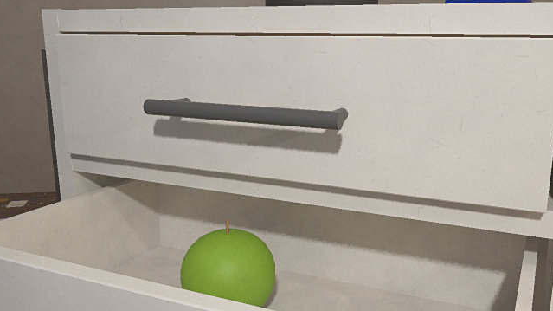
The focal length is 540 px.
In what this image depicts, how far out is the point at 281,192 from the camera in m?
0.395

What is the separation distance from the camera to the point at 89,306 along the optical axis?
0.909ft

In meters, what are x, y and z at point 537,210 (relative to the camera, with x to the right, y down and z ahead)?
(0.152, 0.032, 0.302)

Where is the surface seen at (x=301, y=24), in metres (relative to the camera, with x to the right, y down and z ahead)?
(0.017, -0.088, 0.363)

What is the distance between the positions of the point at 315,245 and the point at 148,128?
182mm

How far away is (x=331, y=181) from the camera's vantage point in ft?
1.184

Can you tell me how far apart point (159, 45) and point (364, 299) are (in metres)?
0.263

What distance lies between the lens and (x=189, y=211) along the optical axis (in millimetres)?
552

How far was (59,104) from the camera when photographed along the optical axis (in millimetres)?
482

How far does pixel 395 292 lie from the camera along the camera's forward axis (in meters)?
0.462

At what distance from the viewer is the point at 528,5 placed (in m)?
0.296

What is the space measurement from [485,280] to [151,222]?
1.083ft

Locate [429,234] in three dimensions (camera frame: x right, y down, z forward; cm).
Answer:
(12.7, 6.6, 43.8)

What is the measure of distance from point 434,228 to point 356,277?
0.088 m

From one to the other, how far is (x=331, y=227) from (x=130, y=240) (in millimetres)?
202

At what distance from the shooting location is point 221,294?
390 mm

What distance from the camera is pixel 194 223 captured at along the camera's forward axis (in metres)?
0.552
